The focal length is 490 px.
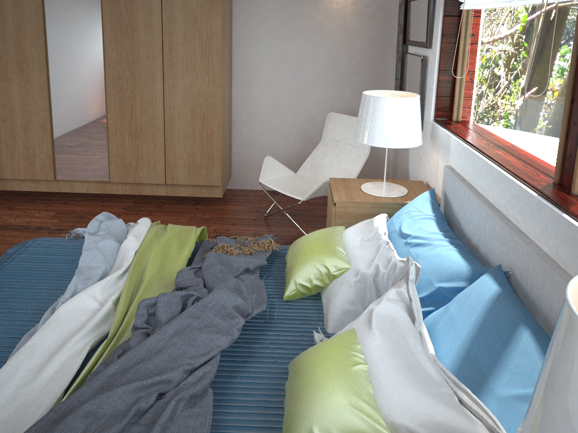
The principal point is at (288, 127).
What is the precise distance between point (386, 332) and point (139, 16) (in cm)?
290

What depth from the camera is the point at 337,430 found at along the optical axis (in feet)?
4.10

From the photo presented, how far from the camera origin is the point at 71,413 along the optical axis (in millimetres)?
1292

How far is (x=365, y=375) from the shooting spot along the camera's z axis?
140cm

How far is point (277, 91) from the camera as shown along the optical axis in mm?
4304

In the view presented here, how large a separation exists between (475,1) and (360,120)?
2.96ft

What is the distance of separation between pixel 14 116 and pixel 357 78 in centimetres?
276

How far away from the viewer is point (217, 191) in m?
3.91

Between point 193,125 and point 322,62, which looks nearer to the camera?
point 193,125

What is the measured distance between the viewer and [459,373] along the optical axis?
1.49 meters

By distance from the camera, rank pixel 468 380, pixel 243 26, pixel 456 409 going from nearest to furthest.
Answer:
pixel 456 409 < pixel 468 380 < pixel 243 26

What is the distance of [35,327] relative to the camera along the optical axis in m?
1.86

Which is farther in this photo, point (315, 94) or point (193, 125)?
point (315, 94)

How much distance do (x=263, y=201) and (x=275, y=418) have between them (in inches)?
107

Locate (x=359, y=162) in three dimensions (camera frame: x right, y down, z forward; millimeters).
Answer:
(520, 258, 3642)

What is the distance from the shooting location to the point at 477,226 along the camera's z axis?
86.3 inches

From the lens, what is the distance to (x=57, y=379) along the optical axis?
1.56 m

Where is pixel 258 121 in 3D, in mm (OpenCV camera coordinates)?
(-267, -51, 4363)

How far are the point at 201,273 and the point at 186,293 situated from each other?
318 millimetres

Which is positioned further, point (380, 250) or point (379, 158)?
point (379, 158)

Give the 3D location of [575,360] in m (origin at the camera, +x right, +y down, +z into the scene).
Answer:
(0.38, 0.31, 0.65)

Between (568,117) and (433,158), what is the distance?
1291mm

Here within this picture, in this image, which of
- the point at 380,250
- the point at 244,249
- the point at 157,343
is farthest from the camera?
the point at 244,249
